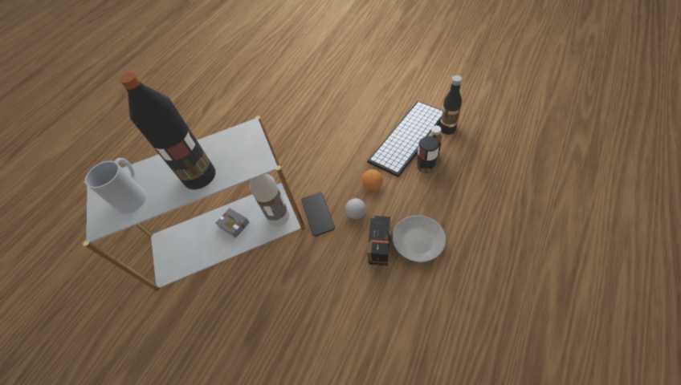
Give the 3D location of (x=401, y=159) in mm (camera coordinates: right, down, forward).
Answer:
(215, -118, 1281)

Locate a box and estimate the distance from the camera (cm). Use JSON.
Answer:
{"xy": [379, 241], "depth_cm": 103.7}

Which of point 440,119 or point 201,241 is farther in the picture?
point 440,119

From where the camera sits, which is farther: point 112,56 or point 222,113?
point 112,56

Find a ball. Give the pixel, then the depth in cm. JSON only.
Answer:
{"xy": [355, 208], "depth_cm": 113.0}

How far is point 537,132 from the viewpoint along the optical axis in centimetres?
129.4

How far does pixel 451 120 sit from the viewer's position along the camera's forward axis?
127.9cm

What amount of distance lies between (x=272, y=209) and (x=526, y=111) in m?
1.007

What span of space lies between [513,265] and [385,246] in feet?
1.223

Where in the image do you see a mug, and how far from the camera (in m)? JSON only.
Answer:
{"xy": [118, 188], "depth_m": 0.833}

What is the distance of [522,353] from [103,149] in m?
1.676

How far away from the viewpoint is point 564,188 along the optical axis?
1155 mm

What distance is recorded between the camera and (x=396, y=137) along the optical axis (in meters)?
1.338

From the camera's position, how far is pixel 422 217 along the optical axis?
1130 millimetres

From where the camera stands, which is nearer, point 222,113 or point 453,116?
point 453,116

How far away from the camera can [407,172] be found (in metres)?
1.264

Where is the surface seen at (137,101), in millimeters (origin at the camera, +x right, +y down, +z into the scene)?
(-396, -178, 705)

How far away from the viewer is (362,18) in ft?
6.045

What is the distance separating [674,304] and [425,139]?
783mm

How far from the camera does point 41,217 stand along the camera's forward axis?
4.410 feet

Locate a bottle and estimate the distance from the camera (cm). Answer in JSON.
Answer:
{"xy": [270, 200], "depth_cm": 107.1}
